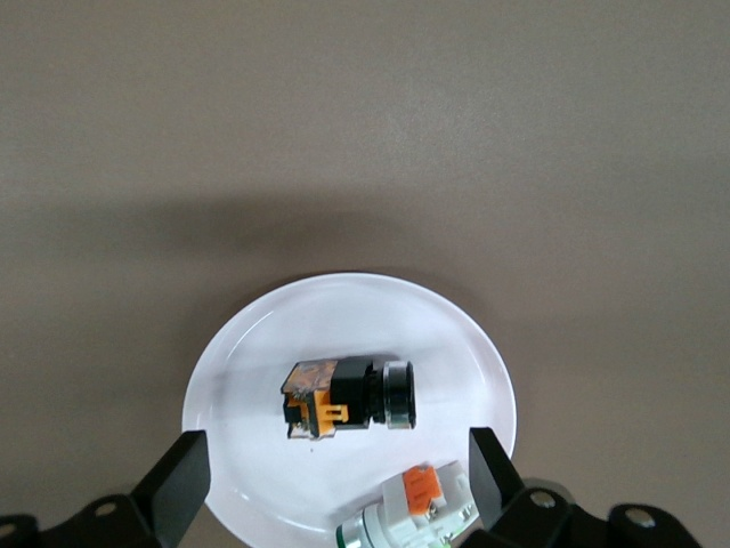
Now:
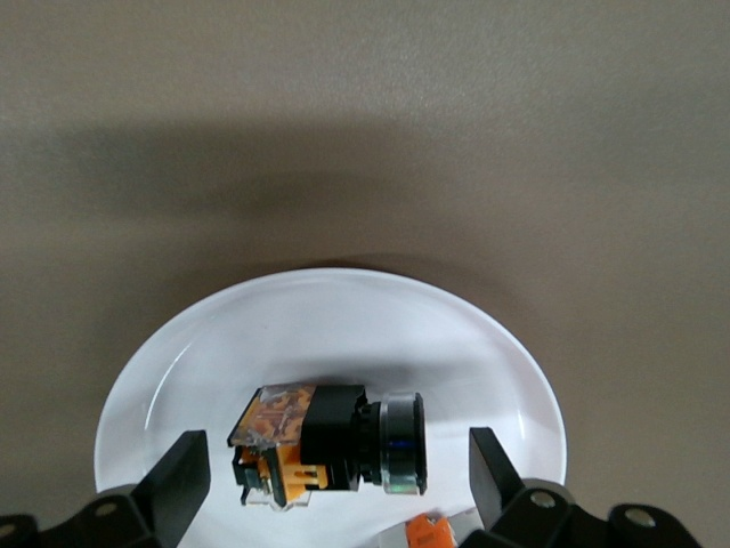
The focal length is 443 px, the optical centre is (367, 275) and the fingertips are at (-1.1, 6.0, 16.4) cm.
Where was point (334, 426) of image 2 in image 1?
[352, 379]
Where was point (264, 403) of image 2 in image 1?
[301, 371]
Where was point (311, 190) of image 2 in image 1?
[334, 224]
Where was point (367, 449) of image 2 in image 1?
[375, 395]
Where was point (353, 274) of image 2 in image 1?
[363, 278]
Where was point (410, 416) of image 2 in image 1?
[403, 375]
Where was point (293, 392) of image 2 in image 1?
[322, 364]
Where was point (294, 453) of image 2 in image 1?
[326, 397]
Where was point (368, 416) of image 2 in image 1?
[375, 375]
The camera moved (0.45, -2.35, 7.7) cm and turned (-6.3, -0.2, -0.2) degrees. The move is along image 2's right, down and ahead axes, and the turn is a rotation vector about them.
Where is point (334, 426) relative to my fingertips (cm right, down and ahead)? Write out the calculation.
In image 1: (352, 379)
Lens distortion: small
Corrected for the turn = (352, 379) rotated by (6.3, 0.2, 0.2) degrees = (354, 329)
Shift in y = 329 - 426 = -97 px
Pixels from centre = 329 - 275 = 54 px
Depth = (focal length * move down - pixels from centre * move ahead) / shift = (443 * (-2.35) - 54 * 7.7) / (-97) = (-1041.05 - 415.8) / (-97) = -1456.85 / (-97) = 15.0 cm
Right of the camera = (x - centre x) * depth / focal length = (334 - 367) * 15.0 / 443 = -1.1 cm
Down from the camera = (y - centre y) * depth / focal length = (426 - 275) * 15.0 / 443 = 5.1 cm
Offset = (right, down, depth) - fingertips = (-1.1, 5.1, 15.0) - (-1.1, 6.0, 16.4) = (0.0, -0.9, -1.4) cm
Between the fingers? yes
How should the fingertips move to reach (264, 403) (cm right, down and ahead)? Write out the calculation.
In image 1: (301, 371)
Lens distortion: small
Corrected for the turn = (301, 371) rotated by (6.3, 0.2, 0.2) degrees = (303, 321)
Shift in y = 321 - 403 = -82 px
Pixels from centre = 321 - 275 = 46 px
Depth = (focal length * move down - pixels from centre * move ahead) / shift = (443 * (-2.35) - 46 * 7.7) / (-82) = (-1041.05 - 354.2) / (-82) = -1395.25 / (-82) = 17.0 cm
Right of the camera = (x - centre x) * depth / focal length = (264 - 367) * 17.0 / 443 = -4.0 cm
Down from the camera = (y - centre y) * depth / focal length = (403 - 275) * 17.0 / 443 = 4.9 cm
Offset = (right, down, depth) - fingertips = (-4.0, 4.9, 17.0) - (-1.1, 6.0, 16.4) = (-2.9, -1.1, 0.6) cm
Between the fingers? maybe
